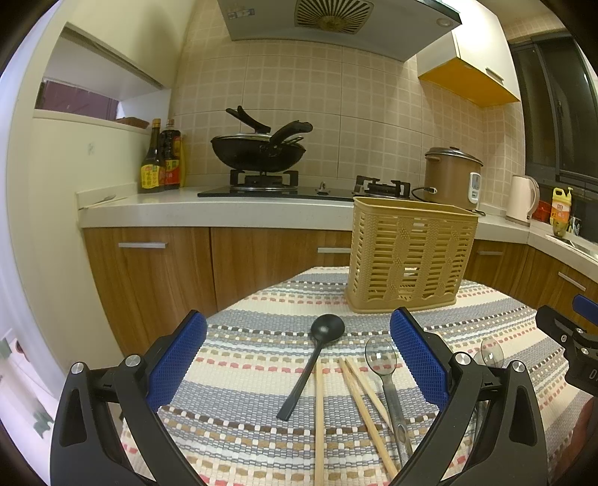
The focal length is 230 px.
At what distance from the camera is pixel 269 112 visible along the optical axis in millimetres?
875

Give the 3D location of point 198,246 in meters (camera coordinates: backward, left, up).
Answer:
(-0.455, 0.211, 0.002)

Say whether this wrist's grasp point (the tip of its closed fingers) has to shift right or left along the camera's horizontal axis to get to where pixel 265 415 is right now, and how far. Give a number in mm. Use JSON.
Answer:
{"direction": "left", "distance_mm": 26}

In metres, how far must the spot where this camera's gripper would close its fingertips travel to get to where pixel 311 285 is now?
0.23

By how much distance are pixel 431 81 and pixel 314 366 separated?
1386mm

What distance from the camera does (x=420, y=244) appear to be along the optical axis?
0.26 metres

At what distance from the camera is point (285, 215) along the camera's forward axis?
0.43 meters

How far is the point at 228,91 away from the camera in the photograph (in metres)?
0.82

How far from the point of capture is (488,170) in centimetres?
96.6

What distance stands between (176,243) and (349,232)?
372 millimetres

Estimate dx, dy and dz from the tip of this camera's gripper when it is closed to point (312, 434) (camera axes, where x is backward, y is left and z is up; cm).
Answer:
(-0.2, -1.1, -10.8)

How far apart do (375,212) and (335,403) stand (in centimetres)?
19.7

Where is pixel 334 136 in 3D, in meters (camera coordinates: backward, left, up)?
(-0.932, -0.162, 0.497)

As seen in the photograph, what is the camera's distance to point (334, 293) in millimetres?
338

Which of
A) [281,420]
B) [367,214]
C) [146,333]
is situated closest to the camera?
[281,420]

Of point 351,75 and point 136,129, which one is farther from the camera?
point 351,75

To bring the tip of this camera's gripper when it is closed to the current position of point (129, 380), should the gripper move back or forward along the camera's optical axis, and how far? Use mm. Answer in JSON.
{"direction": "back", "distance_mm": 81}

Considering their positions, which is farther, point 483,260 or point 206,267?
point 483,260

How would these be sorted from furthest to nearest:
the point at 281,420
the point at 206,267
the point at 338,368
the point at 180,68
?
the point at 180,68, the point at 206,267, the point at 338,368, the point at 281,420

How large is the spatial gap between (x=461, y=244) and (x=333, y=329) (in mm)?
210

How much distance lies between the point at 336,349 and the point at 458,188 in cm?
81.9

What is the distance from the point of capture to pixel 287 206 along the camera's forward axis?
0.43m

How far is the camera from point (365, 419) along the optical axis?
141 mm

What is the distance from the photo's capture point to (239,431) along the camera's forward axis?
0.13m

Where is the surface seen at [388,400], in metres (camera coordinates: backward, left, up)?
(-0.158, -0.079, -0.134)

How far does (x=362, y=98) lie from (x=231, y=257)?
0.94m
